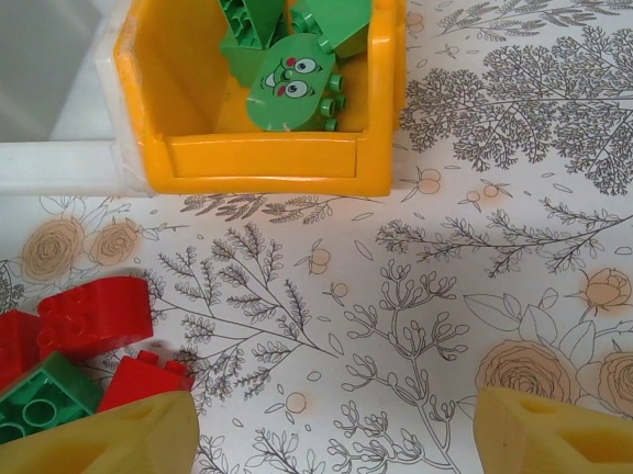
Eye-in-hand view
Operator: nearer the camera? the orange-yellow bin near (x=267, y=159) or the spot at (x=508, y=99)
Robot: That would be the orange-yellow bin near (x=267, y=159).
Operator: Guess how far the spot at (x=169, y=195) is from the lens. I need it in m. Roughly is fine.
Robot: About 0.25 m.
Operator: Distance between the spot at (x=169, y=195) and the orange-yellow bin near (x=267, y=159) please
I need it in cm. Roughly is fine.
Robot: They're about 8 cm apart.
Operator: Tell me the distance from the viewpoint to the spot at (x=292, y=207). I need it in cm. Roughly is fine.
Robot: Maybe 23 cm.
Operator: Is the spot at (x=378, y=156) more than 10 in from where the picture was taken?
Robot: no
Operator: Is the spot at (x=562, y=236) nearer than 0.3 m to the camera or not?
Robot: yes
